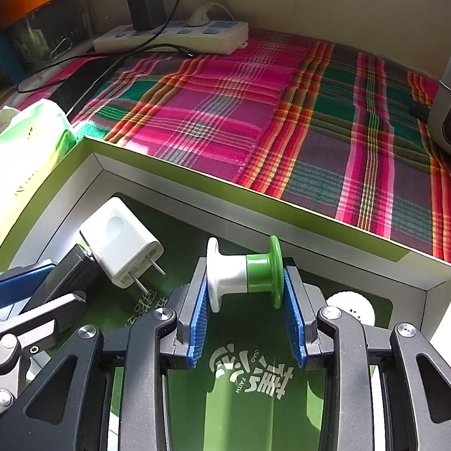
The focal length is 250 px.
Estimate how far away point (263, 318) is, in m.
0.116
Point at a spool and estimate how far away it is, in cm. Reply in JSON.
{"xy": [250, 273], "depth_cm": 10.3}
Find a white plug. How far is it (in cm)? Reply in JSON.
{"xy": [124, 247], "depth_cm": 11.6}
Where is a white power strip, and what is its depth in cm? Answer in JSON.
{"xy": [216, 37], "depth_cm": 26.6}
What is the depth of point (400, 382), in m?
0.048
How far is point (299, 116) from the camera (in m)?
0.205
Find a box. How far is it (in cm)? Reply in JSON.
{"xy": [425, 290], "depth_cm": 11.4}
